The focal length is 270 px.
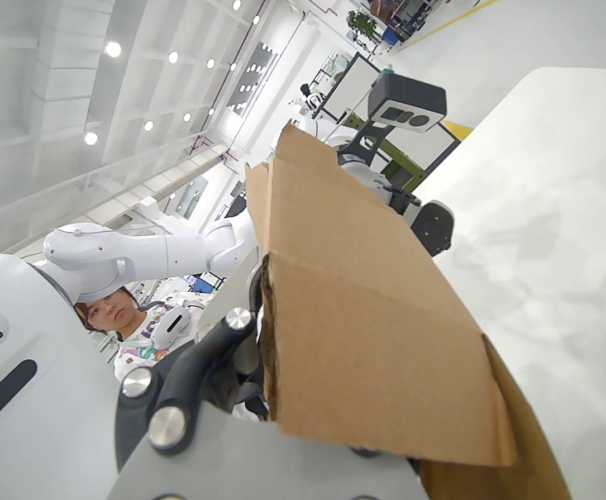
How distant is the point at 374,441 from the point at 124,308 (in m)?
1.027

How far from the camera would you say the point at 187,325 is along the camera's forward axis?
0.912 m

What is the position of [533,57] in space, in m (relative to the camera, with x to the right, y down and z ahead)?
(1.177, -0.977, 1.260)

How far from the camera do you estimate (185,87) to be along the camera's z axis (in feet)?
17.245

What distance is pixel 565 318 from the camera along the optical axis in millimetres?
233

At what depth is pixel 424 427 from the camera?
2.52 inches

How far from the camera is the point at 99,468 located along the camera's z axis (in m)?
0.310

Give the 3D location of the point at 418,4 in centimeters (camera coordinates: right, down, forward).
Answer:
(142.7, -301.8, 303.0)

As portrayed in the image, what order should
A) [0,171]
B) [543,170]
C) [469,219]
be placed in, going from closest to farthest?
[543,170], [469,219], [0,171]

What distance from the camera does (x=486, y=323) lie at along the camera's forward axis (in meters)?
0.296

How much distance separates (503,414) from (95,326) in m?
1.093

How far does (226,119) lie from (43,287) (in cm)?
660.7

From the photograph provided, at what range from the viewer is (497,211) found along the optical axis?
358 millimetres

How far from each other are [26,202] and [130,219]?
1700mm

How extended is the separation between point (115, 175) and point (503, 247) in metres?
6.276

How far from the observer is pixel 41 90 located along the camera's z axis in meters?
3.234

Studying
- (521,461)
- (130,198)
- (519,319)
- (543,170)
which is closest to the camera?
(521,461)

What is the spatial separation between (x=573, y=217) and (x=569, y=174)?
6.3 centimetres

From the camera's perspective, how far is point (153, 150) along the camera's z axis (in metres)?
5.490

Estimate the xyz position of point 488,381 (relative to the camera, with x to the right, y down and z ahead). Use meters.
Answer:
(0.054, 0.038, 0.078)

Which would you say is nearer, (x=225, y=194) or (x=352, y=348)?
(x=352, y=348)

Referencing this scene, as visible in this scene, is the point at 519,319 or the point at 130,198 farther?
the point at 130,198

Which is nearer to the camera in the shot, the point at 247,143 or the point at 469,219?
the point at 469,219
